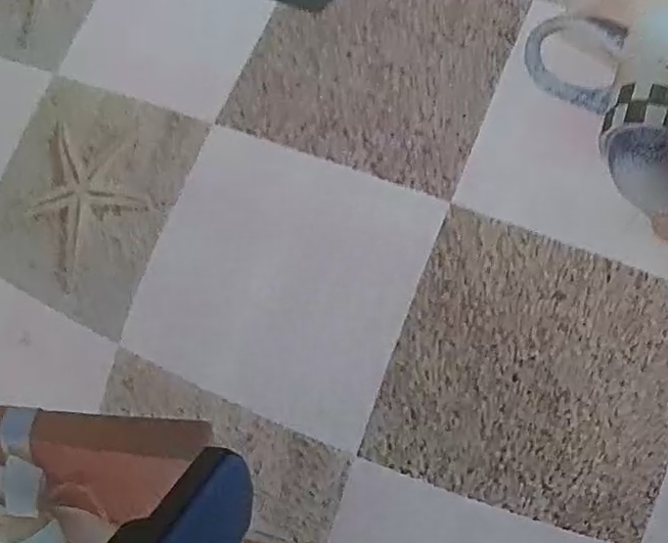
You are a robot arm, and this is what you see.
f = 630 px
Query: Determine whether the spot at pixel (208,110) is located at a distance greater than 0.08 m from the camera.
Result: yes
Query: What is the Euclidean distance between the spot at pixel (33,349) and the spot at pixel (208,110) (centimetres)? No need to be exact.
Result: Somewhere around 8 cm.
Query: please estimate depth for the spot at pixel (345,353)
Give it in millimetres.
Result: It's about 141 mm away.
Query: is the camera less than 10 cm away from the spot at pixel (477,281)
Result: no
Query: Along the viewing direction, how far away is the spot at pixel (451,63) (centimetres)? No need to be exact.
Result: Approximately 15 cm.
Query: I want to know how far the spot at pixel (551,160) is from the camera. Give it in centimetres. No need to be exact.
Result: Somewhere near 14 cm.
